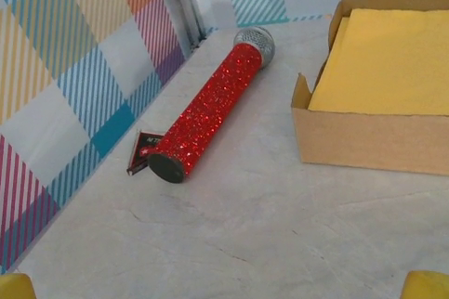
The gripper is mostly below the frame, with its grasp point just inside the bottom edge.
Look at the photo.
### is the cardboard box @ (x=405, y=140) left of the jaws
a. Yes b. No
b

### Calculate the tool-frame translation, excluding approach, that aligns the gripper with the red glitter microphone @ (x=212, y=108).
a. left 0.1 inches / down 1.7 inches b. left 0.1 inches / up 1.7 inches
a

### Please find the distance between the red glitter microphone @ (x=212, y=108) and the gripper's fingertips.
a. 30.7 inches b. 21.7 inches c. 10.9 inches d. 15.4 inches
c

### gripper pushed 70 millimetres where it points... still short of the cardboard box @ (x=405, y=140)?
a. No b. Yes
b

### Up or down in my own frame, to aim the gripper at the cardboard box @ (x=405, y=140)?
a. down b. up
a

